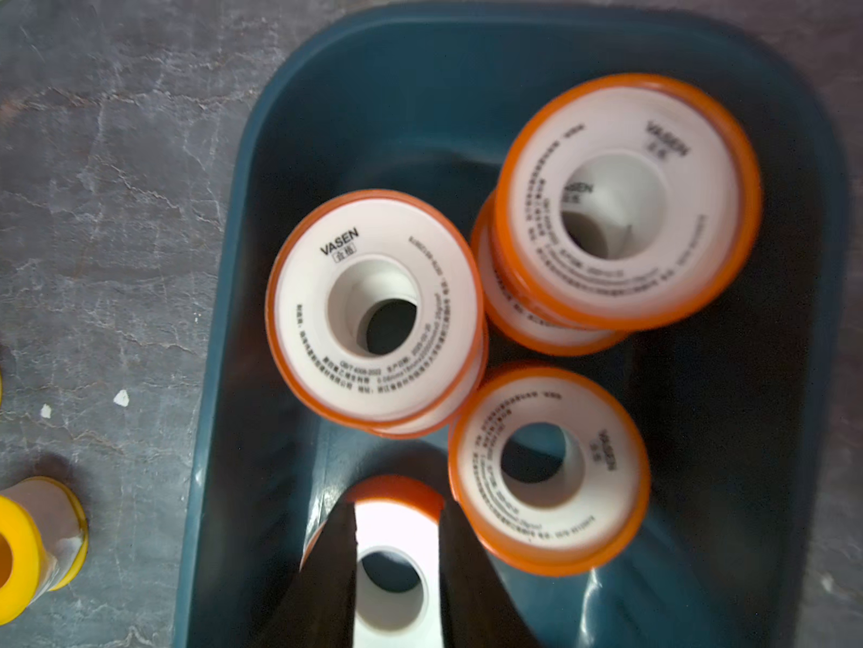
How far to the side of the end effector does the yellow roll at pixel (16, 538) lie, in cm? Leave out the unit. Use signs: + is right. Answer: -18.0
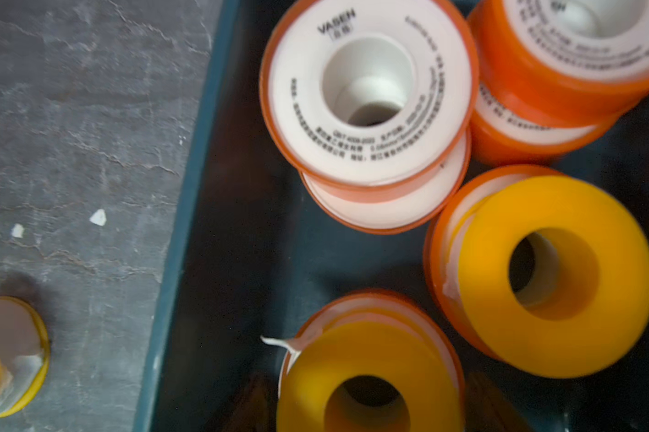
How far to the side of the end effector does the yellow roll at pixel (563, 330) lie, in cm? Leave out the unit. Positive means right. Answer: +6.2
